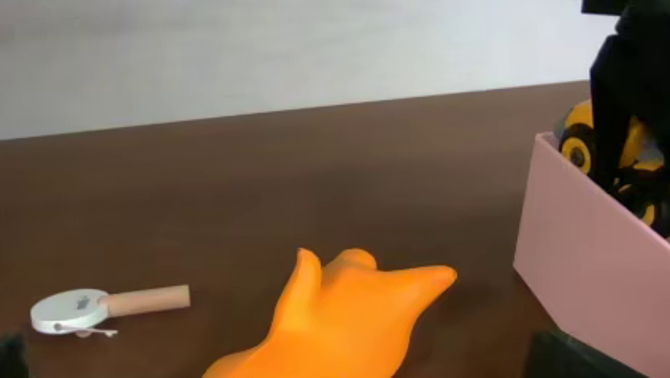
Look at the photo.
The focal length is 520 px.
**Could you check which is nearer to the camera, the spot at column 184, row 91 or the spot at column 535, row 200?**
The spot at column 535, row 200.

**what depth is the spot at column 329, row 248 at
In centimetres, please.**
39.1 centimeters.

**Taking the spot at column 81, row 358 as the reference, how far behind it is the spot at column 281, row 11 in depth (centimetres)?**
25.0 centimeters.

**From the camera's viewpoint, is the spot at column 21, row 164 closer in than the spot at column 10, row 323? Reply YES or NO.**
NO.

